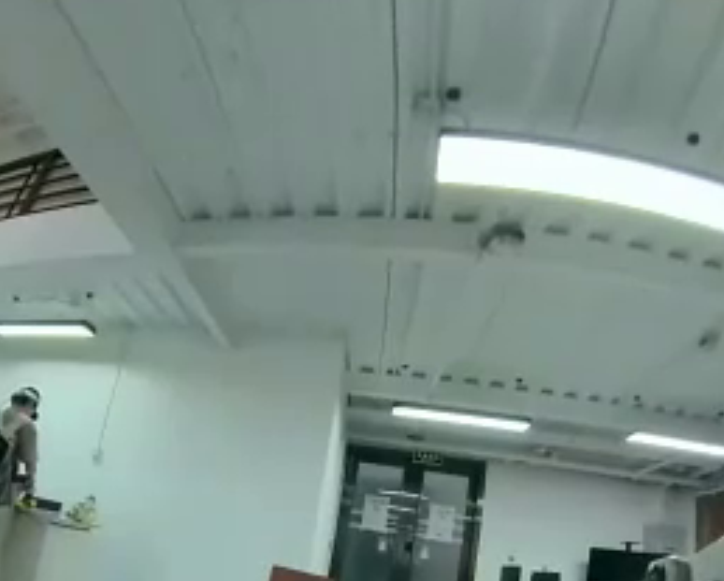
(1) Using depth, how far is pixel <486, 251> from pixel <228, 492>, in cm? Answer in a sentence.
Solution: The 3D distance between pixel <486, 251> and pixel <228, 492> comes to 234.4 cm.
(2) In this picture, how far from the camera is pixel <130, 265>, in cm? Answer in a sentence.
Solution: From the viewpoint of this photo, pixel <130, 265> is 245.2 cm away.
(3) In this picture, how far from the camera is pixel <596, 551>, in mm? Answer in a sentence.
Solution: The depth of pixel <596, 551> is 4478 mm.
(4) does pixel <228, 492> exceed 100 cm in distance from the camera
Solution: yes
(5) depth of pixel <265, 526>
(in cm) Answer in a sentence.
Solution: The camera sees pixel <265, 526> at a depth of 263.4 cm.
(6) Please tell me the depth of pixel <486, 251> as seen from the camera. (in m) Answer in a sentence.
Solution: Seen from the camera, pixel <486, 251> lies at a depth of 1.965 m.
